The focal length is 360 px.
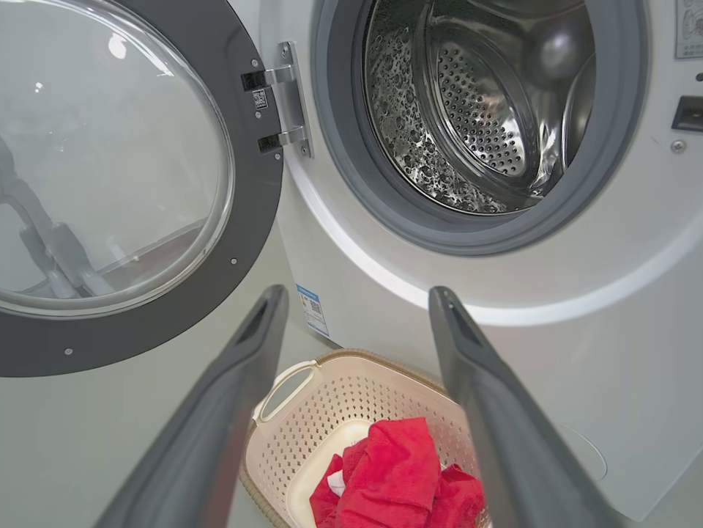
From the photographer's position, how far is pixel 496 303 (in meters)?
0.395

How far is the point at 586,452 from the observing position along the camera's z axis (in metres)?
0.389

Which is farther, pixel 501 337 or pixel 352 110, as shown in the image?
pixel 352 110

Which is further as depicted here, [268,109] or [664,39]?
[268,109]

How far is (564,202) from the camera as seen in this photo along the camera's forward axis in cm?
29.4

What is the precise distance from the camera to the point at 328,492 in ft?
1.478

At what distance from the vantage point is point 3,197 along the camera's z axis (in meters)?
0.281

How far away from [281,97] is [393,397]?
0.415 metres

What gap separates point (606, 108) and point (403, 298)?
0.288 metres

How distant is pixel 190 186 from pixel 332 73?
0.656 feet

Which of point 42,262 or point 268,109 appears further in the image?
point 268,109

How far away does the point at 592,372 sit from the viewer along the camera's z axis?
13.23 inches

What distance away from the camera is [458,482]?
414 mm

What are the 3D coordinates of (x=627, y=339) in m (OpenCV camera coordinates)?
(0.228, 0.062, 0.298)

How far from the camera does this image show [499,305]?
0.392 meters

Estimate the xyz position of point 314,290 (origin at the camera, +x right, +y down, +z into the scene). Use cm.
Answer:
(-6.3, 4.4, 61.6)

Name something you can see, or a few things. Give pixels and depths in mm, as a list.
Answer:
- drum (476, 110): 657 mm
- basket (315, 411): 509 mm

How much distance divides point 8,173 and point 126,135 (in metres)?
0.097
